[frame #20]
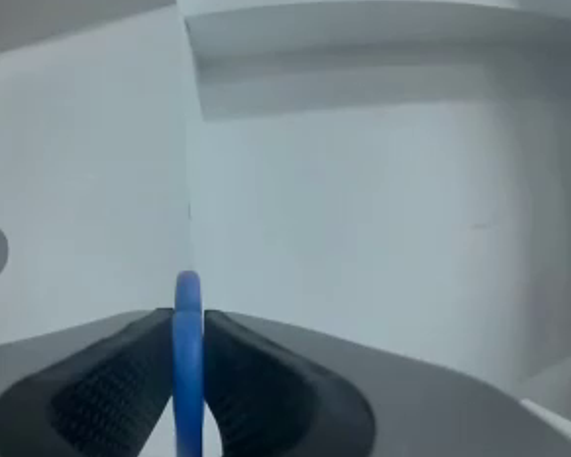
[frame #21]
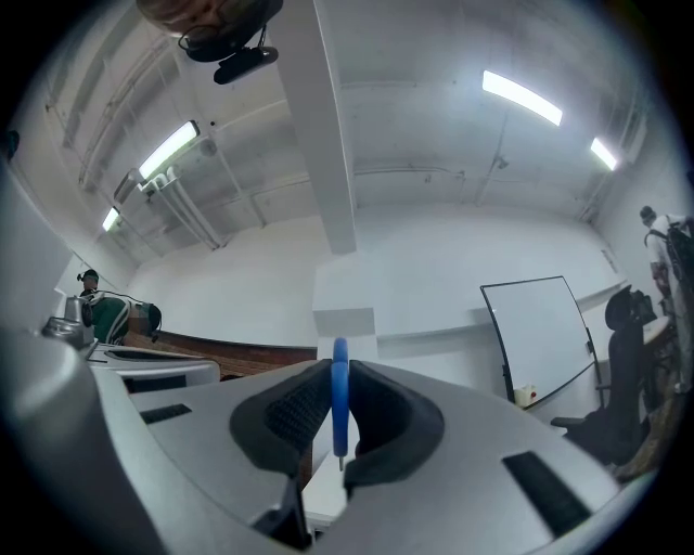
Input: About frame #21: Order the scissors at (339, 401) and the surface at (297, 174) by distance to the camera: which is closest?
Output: I'd say the scissors at (339, 401).
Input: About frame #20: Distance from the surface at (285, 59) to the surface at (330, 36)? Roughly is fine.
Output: Roughly 0.11 meters.
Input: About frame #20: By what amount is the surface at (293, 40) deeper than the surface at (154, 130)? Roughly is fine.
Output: by 0.17 meters
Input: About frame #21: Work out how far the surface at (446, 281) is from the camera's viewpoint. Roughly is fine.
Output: It's 1.25 meters away.
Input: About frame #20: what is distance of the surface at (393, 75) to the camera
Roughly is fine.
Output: The surface at (393, 75) sits about 0.62 meters away.
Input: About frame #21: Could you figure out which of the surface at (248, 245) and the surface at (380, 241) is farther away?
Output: Farther: the surface at (248, 245)
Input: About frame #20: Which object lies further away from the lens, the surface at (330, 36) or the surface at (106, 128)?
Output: The surface at (330, 36) is further away.
